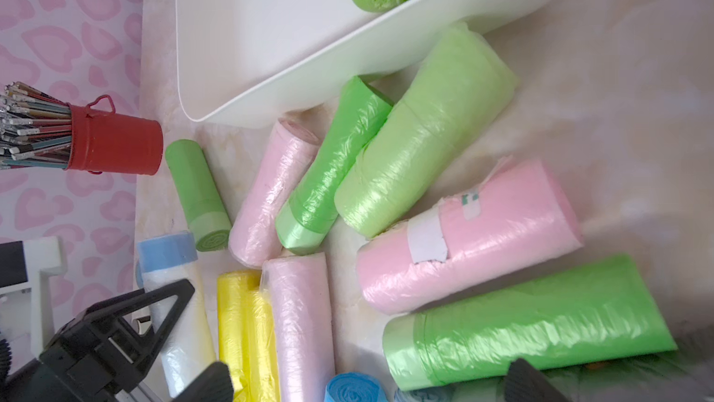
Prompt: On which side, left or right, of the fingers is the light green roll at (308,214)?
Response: left

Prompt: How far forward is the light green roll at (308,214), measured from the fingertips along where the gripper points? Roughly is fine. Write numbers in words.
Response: seven inches

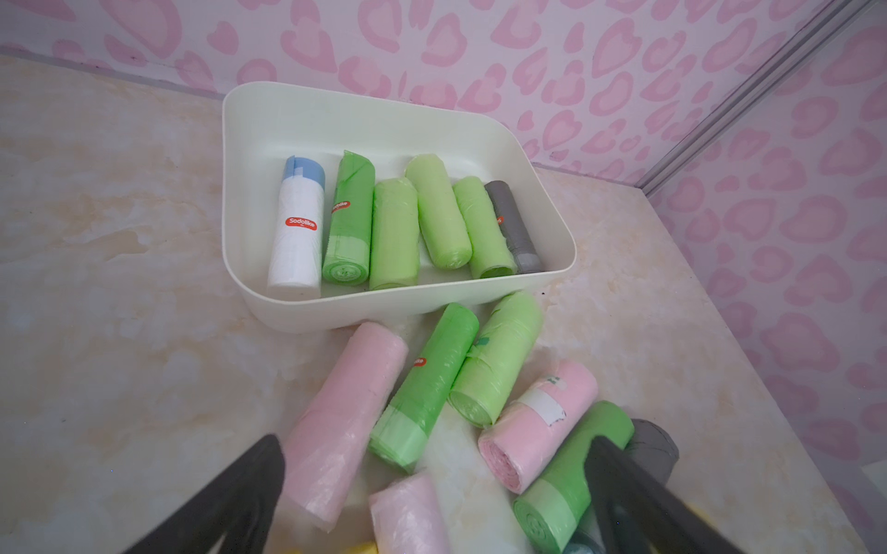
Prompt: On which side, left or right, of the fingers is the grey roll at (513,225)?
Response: right

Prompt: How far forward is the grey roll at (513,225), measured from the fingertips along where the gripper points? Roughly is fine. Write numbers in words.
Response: thirteen inches

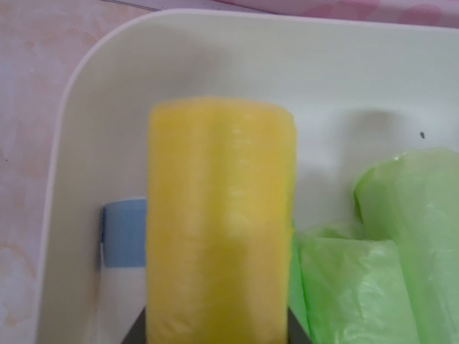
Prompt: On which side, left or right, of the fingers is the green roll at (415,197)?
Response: right

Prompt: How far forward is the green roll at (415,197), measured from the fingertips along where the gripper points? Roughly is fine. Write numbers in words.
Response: two inches

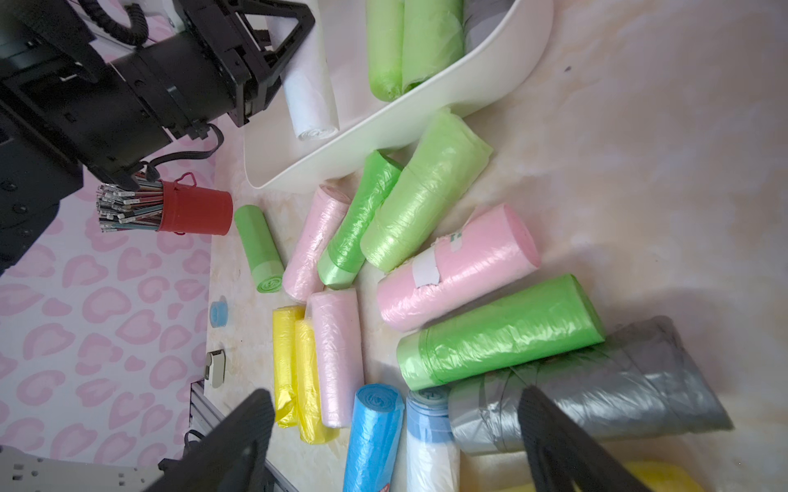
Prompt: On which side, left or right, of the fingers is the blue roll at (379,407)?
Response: left

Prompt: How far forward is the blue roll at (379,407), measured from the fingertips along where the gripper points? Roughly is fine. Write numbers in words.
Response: four inches

